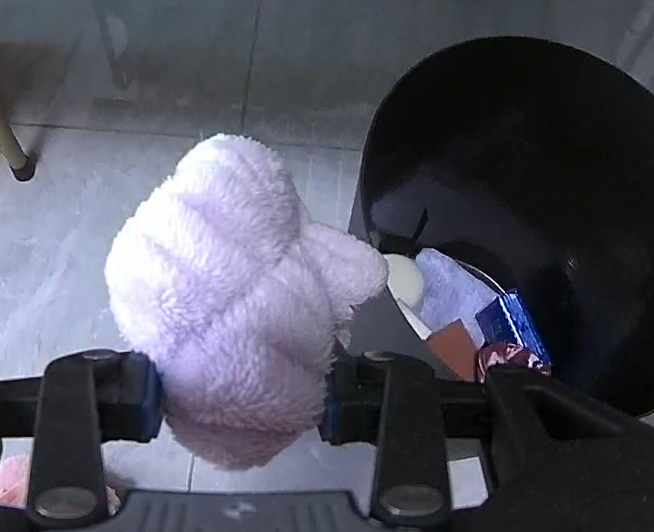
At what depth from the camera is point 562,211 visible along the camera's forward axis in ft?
1.40

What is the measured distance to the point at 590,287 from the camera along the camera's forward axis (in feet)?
1.40

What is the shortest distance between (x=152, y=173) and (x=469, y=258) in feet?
1.05

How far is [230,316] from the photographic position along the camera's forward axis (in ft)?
0.36

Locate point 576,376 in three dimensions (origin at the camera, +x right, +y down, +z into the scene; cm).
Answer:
(18.7, 8.6, 41.2)

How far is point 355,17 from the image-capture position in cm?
67.4

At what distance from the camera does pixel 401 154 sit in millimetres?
368

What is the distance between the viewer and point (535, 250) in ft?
1.58

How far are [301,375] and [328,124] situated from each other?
1.710 feet

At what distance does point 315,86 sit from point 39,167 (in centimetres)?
31.1

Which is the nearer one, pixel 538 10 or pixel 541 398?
pixel 541 398

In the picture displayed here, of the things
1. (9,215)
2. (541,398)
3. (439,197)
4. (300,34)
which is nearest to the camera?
(541,398)

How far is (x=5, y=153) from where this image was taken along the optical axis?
0.51 metres

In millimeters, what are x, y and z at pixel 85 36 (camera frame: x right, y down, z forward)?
(-288, -273, 632)

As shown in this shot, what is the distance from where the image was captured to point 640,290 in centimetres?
35.9

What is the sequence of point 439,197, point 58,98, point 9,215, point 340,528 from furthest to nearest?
point 58,98, point 9,215, point 439,197, point 340,528

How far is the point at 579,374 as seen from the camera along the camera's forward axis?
0.41 metres

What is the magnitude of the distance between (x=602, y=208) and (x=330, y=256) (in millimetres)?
326

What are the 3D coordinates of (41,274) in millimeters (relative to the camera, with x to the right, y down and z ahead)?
(-268, 14, 515)

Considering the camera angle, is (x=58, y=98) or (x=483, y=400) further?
(x=58, y=98)

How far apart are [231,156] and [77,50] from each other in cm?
61.5

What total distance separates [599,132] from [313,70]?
370 millimetres

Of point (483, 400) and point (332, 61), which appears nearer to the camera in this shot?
point (483, 400)
